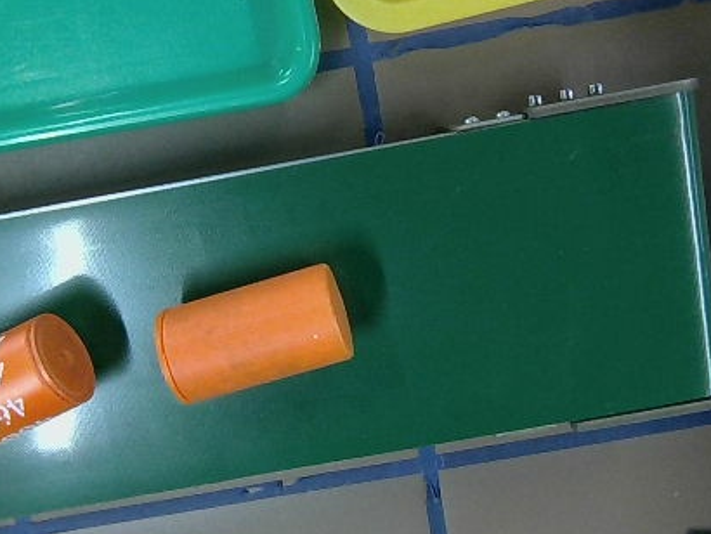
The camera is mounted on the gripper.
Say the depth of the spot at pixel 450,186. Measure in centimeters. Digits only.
37.4
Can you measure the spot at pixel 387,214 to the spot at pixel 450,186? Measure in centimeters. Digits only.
3.2
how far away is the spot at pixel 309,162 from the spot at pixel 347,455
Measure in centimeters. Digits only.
14.5
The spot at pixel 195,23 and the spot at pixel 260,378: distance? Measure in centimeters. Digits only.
19.3
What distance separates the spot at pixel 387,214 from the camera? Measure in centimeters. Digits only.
37.7
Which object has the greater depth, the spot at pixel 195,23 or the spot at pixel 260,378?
spot at pixel 195,23
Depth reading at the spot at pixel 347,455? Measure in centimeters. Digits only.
39.9
